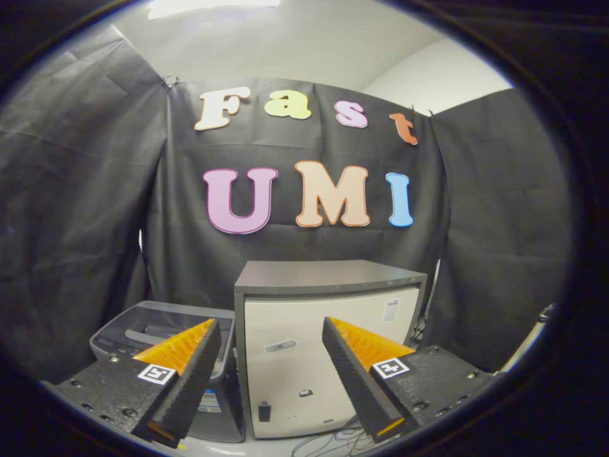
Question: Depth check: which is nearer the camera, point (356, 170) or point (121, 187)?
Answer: point (121, 187)

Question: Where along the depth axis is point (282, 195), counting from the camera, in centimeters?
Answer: 72.4cm

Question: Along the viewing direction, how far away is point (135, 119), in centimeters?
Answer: 50.4cm

